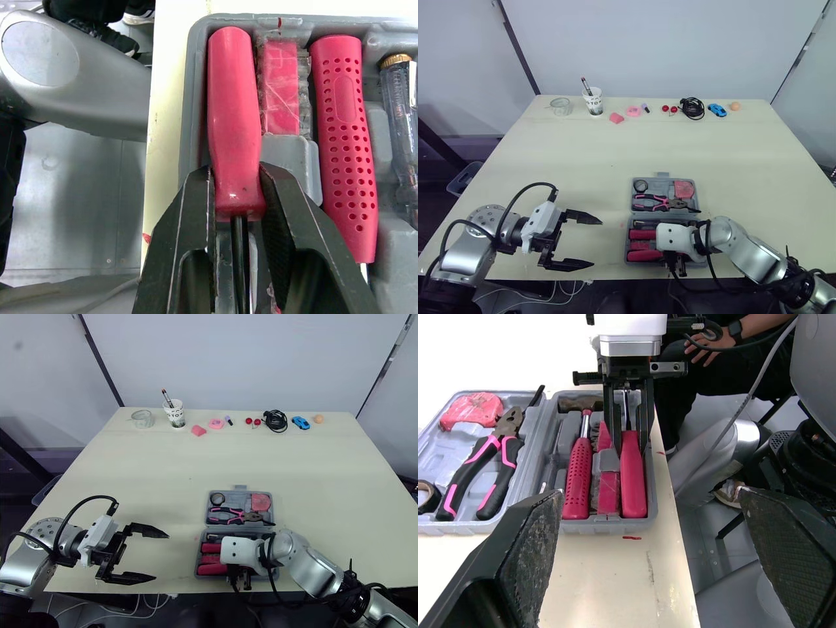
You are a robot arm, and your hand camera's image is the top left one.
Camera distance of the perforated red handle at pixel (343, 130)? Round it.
Roughly 11 cm
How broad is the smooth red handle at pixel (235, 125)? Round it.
Roughly 2 cm
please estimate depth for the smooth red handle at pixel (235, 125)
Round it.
Roughly 9 cm
